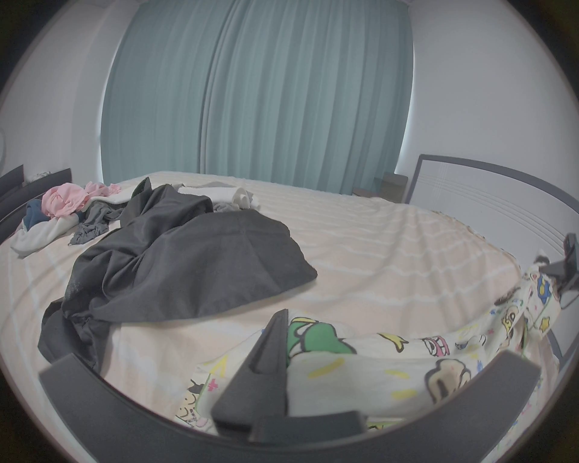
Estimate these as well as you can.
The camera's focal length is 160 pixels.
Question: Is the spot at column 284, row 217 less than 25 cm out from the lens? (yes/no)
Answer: no

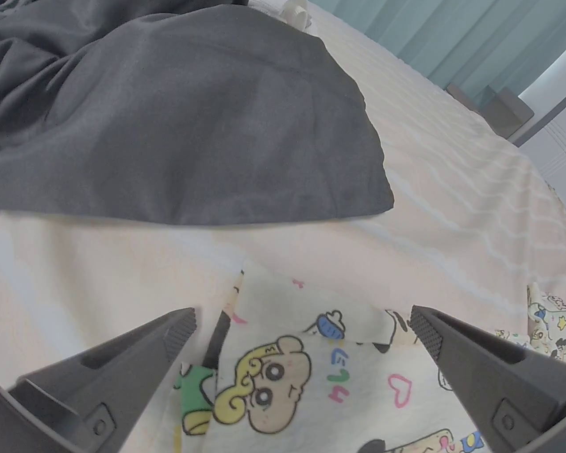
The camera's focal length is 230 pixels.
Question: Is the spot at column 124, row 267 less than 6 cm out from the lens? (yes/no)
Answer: no

